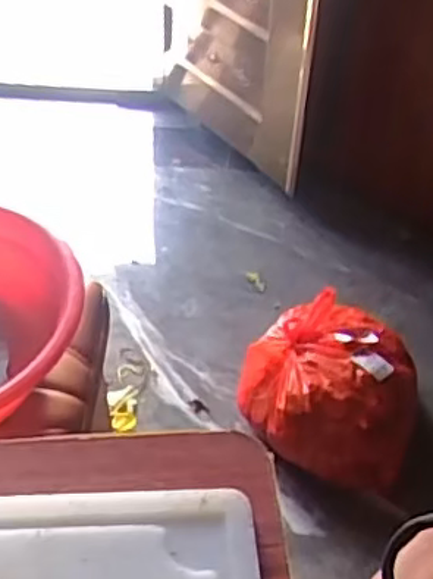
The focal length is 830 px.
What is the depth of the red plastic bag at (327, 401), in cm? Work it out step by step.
Edges: (246, 348), (404, 455)
True span ≈ 27.7 cm
Span in pixels = √((404 - 246)² + (455 - 348)²) = 191 px
Depth = focal length · true span / span in pixels = 830 · 27.7 / 191 = 120.4 cm
